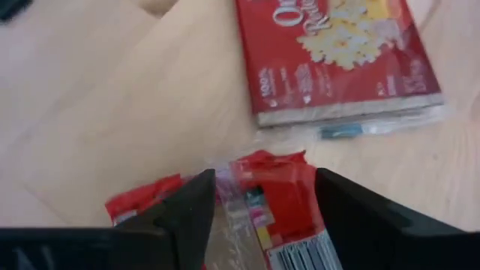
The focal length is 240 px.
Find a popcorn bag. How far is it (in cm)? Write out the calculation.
Pixel: (340, 71)
Opposite edges: (246, 66), (430, 66)
Size in pixels = 430 − 246 = 184 px
True size ≈ 10.7 cm
Depth = focal length × true size ÷ size in pixels = 240 × 10.7 ÷ 184 = 14.0 cm
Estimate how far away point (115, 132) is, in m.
0.137
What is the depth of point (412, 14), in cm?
16.2
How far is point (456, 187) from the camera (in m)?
0.131
